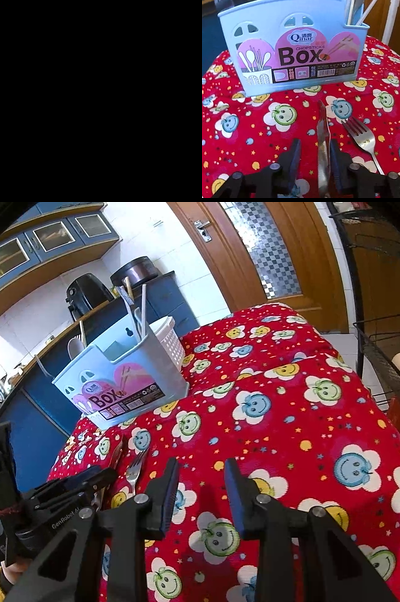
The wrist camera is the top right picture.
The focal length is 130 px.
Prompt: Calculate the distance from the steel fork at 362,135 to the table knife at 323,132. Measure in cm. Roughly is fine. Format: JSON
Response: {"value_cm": 4}

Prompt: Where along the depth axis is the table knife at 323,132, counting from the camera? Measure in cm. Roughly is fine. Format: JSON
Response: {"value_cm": 14}

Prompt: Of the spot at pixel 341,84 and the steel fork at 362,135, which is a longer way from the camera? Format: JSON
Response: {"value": "spot at pixel 341,84"}

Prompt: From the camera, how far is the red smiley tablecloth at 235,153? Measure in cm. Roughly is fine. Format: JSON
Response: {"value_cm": 13}

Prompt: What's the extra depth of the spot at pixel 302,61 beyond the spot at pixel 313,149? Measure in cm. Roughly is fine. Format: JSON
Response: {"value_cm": 3}

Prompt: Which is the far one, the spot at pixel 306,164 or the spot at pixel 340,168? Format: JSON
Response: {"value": "spot at pixel 306,164"}

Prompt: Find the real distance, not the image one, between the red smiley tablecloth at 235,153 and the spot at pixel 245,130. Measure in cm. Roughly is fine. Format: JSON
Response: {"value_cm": 3}

